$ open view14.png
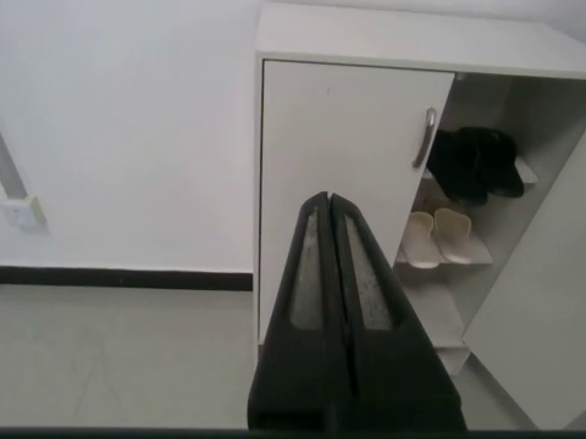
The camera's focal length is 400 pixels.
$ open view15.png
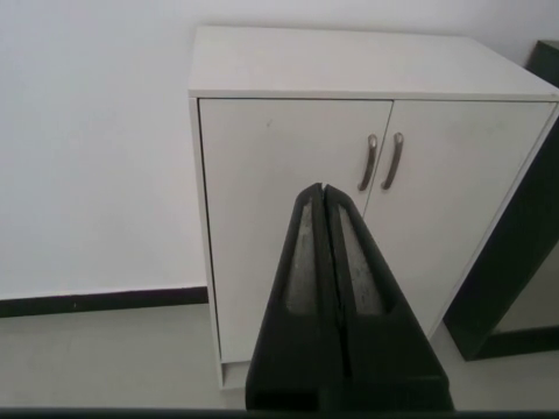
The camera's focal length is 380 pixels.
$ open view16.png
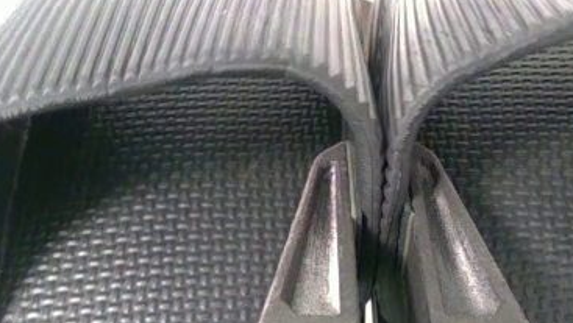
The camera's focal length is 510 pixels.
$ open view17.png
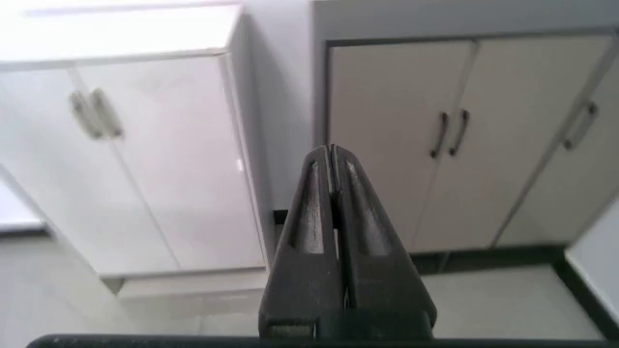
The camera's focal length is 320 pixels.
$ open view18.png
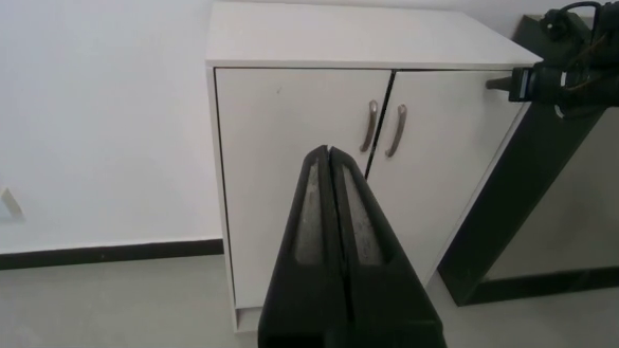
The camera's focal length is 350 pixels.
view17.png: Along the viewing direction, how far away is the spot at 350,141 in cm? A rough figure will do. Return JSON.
{"result_cm": 72}
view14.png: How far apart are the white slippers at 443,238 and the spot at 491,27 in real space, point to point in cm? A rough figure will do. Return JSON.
{"result_cm": 34}
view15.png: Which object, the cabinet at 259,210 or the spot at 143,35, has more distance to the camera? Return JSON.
{"result": "spot at 143,35"}
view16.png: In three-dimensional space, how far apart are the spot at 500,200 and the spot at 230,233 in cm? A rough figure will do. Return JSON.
{"result_cm": 7}
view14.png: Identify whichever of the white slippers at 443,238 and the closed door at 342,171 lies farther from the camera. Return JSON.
{"result": "white slippers"}
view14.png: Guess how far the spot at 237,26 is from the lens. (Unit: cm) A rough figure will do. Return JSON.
{"result_cm": 59}
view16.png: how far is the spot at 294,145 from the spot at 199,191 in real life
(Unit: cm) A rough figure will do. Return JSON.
{"result_cm": 3}
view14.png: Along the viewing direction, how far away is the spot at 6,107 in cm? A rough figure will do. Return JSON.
{"result_cm": 66}
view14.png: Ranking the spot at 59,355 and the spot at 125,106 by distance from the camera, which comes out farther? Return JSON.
{"result": "spot at 59,355"}
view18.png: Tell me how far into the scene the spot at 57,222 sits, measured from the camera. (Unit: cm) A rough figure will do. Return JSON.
{"result_cm": 74}
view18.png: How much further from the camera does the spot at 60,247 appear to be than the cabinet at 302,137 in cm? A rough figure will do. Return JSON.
{"result_cm": 36}
